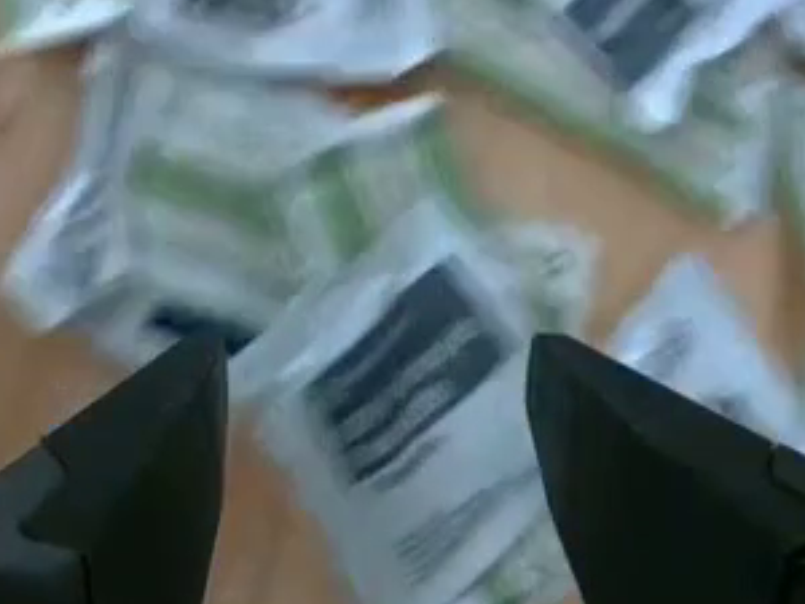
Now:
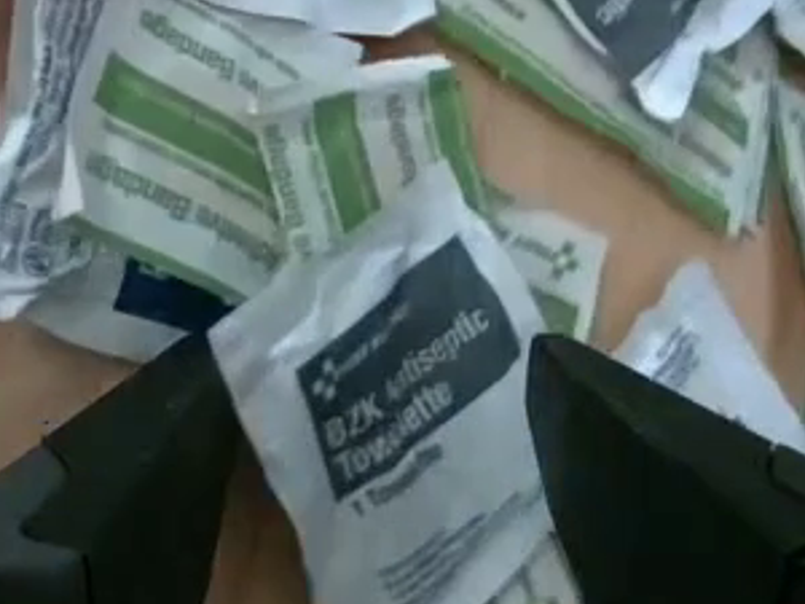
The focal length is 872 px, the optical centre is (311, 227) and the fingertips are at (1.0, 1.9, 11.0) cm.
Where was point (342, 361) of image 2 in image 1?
[349, 371]
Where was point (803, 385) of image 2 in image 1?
[804, 362]
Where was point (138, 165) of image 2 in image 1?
[170, 220]
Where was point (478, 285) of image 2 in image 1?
[469, 298]
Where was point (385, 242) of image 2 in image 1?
[380, 271]
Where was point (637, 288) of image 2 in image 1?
[628, 284]
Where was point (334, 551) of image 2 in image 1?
[351, 528]
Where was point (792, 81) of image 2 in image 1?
[804, 76]
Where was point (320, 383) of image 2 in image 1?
[331, 391]
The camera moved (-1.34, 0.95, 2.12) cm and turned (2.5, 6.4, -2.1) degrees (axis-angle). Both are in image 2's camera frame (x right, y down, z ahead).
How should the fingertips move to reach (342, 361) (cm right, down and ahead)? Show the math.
Match in image 1: (349, 371)
Lens distortion: small
Corrected for the turn = (349, 371) rotated by (-2.5, -6.4, 2.1) degrees = (245, 410)
Disparity in x = 245 − 342 = -97 px
Pixels from centre = 245 − 311 = -66 px
Depth = (focal length × move right − pixels from centre × move ahead) / disparity = (872 × (-1.34) − (-66) × 2.12) / (-97) = (-1168.48 − (-139.92)) / (-97) = -1028.56 / (-97) = 10.6 cm
Right of the camera = (x − centre x) × depth / focal length = (342 − 311) × 10.6 / 872 = 0.4 cm
Down from the camera = (y − centre y) × depth / focal length = (361 − 227) × 10.6 / 872 = 1.6 cm
From the fingertips = (right, down, depth) − fingertips = (0.4, 1.6, 10.6) − (1.0, 1.9, 11.0) = (-0.6, -0.3, -0.4) cm
Between the fingers? yes
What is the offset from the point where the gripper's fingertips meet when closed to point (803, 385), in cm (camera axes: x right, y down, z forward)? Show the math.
Match in image 1: (804, 362)
Lens distortion: small
Corrected for the turn = (804, 362) rotated by (-2.5, -6.4, 2.1) degrees = (680, 408)
Disparity in x = 680 − 803 = -123 px
Pixels from centre = 680 − 311 = 369 px
Depth = (focal length × move right − pixels from centre × move ahead) / disparity = (872 × (-1.34) − 369 × 2.12) / (-123) = (-1168.48 − 782.28) / (-123) = -1950.76 / (-123) = 15.9 cm
Right of the camera = (x − centre x) × depth / focal length = (803 − 311) × 15.9 / 872 = 9.0 cm
Down from the camera = (y − centre y) × depth / focal length = (385 − 227) × 15.9 / 872 = 2.9 cm
From the fingertips = (right, down, depth) − fingertips = (9.0, 2.9, 15.9) − (1.0, 1.9, 11.0) = (8.0, 1.0, 4.9) cm
Between the fingers? no
